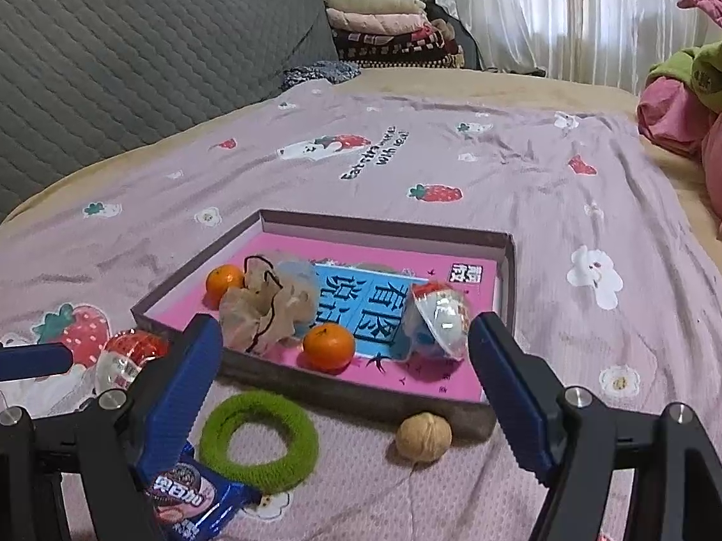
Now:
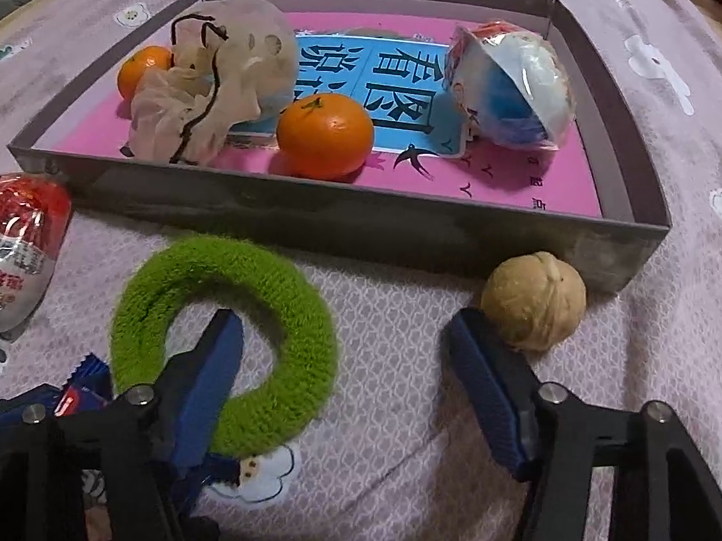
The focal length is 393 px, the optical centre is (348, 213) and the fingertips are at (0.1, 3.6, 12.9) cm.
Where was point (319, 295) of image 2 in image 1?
[314, 427]
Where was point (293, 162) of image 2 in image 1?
[310, 360]
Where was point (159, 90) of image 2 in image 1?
[238, 305]
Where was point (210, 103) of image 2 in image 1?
[268, 324]
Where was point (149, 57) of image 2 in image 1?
[228, 274]
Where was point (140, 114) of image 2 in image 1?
[226, 318]
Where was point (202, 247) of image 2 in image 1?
[259, 396]
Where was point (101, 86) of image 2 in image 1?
[192, 279]
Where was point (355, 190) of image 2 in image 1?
[340, 380]
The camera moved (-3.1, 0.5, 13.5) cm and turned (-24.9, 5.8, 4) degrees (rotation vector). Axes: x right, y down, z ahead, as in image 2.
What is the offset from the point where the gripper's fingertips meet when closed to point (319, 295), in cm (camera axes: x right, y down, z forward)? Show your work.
Match in image 1: (314, 427)
Lens distortion: too large to triangulate
Depth ≈ 11.5 cm
Right of the camera = (x - centre x) × depth / focal length = (319 - 348) × 11.5 / 393 = -0.8 cm
Down from the camera = (y - centre y) × depth / focal length = (295 - 213) × 11.5 / 393 = 2.4 cm
From the fingertips = (right, down, depth) - fingertips = (-0.8, 2.4, 11.5) - (0.1, 3.6, 12.9) = (-0.9, -1.2, -1.4) cm
Between the fingers? maybe
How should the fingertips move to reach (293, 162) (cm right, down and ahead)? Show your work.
Match in image 1: (310, 360)
Lens distortion: too large to triangulate
Depth ≈ 14.4 cm
Right of the camera = (x - centre x) × depth / focal length = (293 - 348) × 14.4 / 393 = -2.0 cm
Down from the camera = (y - centre y) × depth / focal length = (162 - 213) × 14.4 / 393 = -1.9 cm
From the fingertips = (right, down, depth) - fingertips = (-2.0, -1.9, 14.4) - (0.1, 3.6, 12.9) = (-2.1, -5.5, 1.5) cm
Between the fingers? no
